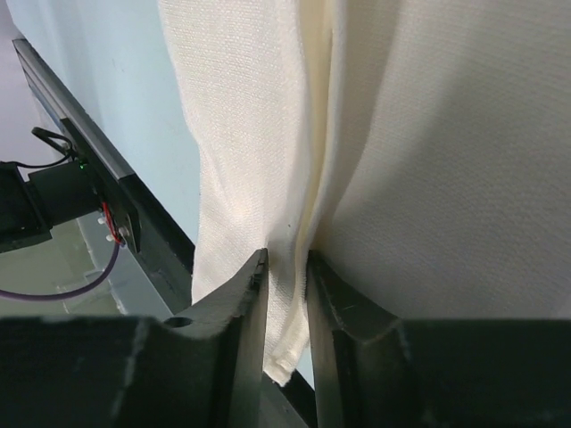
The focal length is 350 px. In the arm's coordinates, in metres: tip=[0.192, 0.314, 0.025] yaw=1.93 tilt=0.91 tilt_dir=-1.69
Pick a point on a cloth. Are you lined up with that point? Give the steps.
Cloth: at (385, 135)
Spot straight below the gripper: (302, 247)
Error right in the image ~ 0.039 m
Error up in the image ~ 0.060 m
Image right, in the arm's axes = (cos(yaw), sin(yaw)) = (cos(1.93), sin(1.93)) = (-0.352, 0.936)
Image up, in the arm's axes = (-sin(yaw), cos(yaw)) = (-0.936, -0.352)
Move = error right * image right + error up * image up = 0.039 * (-0.352, 0.936) + 0.060 * (-0.936, -0.352) = (-0.070, 0.015) m
Goal = tip + move = (0.192, 0.314) + (-0.070, 0.015) = (0.122, 0.329) m
Length of the move = sqrt((-0.070)**2 + 0.015**2) = 0.072 m
Lined up (within 0.02 m)? 0.072 >= 0.02, so no
